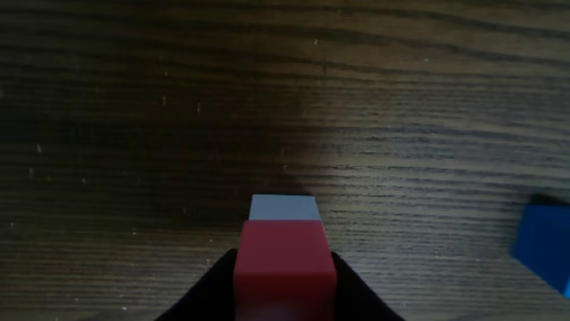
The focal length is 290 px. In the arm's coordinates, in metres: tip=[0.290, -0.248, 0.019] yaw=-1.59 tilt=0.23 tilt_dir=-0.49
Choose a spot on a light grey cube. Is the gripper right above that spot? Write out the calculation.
Light grey cube: pixel (284, 208)
Going straight down, the gripper lands at: (276, 226)
Error right in the picture ~ 0.003 m
Error up in the picture ~ 0.014 m
Picture right, in the arm's axes = (cos(yaw), sin(yaw)) = (cos(-1.59), sin(-1.59)) = (-0.019, -1.000)
Picture up, in the arm's axes = (-sin(yaw), cos(yaw)) = (1.000, -0.019)
Move = error right * picture right + error up * picture up = 0.003 * (-0.019, -1.000) + 0.014 * (1.000, -0.019) = (0.014, -0.003) m
New position = tip + move = (0.290, -0.248) + (0.014, -0.003) = (0.304, -0.251) m
Distance to move = sqrt(0.014**2 + (-0.003)**2) = 0.014 m
Lined up (within 0.02 m)? 0.014 < 0.02, so yes
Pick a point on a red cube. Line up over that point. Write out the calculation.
Red cube: pixel (285, 262)
Going straight down, the gripper lands at: (276, 226)
Error right in the picture ~ 0.001 m
Error up in the picture ~ 0.015 m (measured parallel to the ground, though from here the point appears below the landing spot)
Picture right, in the arm's axes = (cos(yaw), sin(yaw)) = (cos(-1.59), sin(-1.59)) = (-0.019, -1.000)
Picture up, in the arm's axes = (-sin(yaw), cos(yaw)) = (1.000, -0.019)
Move = error right * picture right + error up * picture up = 0.001 * (-0.019, -1.000) + 0.015 * (1.000, -0.019) = (0.015, -0.001) m
New position = tip + move = (0.290, -0.248) + (0.015, -0.001) = (0.305, -0.249) m
Distance to move = sqrt(0.015**2 + (-0.001)**2) = 0.015 m
Lined up already (within 0.02 m)? 0.015 < 0.02, so yes
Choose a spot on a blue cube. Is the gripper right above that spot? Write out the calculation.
Blue cube: pixel (543, 254)
Going straight down, the gripper lands at: (276, 226)
Error right in the picture ~ 0.107 m
Error up in the picture ~ -0.007 m
Picture right, in the arm's axes = (cos(yaw), sin(yaw)) = (cos(-1.59), sin(-1.59)) = (-0.019, -1.000)
Picture up, in the arm's axes = (-sin(yaw), cos(yaw)) = (1.000, -0.019)
Move = error right * picture right + error up * picture up = 0.107 * (-0.019, -1.000) + (-0.007) * (1.000, -0.019) = (-0.009, -0.107) m
New position = tip + move = (0.290, -0.248) + (-0.009, -0.107) = (0.281, -0.355) m
Distance to move = sqrt((-0.009)**2 + (-0.107)**2) = 0.107 m
Lined up (within 0.02 m)? 0.107 >= 0.02, so no
